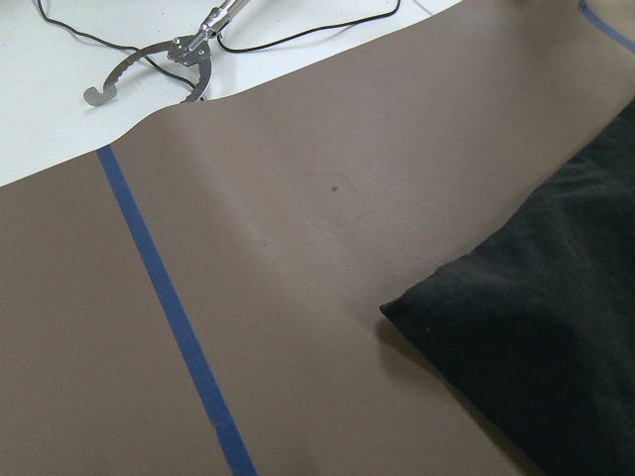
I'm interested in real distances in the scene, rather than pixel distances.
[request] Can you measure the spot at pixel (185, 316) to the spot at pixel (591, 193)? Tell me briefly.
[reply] The distance is about 25.2 cm.
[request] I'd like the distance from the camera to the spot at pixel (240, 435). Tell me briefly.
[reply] 22.1 cm or so.
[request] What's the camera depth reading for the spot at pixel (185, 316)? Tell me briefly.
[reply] I'd say 25.5 cm.
